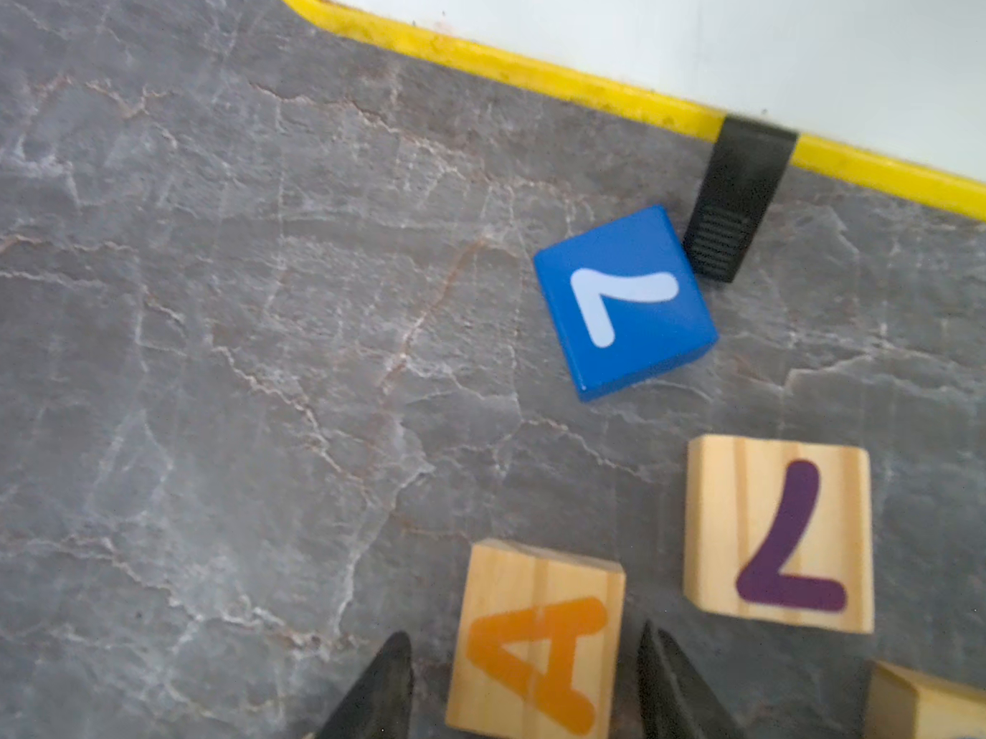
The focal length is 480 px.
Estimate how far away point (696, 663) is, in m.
0.095
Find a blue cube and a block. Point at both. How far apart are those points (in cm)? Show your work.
Blue cube: at (624, 301), depth ≈ 9.6 cm
Block: at (536, 650), depth ≈ 8.6 cm
Offset in the image plane ≈ 6.2 cm
Depth offset = 9.6 − 8.6 = 1.0 cm
Straight-line distance = √(offset in the image plane² + depth offset²) = √(6.2² + 1.0²) = 6.3 cm
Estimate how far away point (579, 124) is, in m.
0.118
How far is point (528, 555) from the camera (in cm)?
9.2
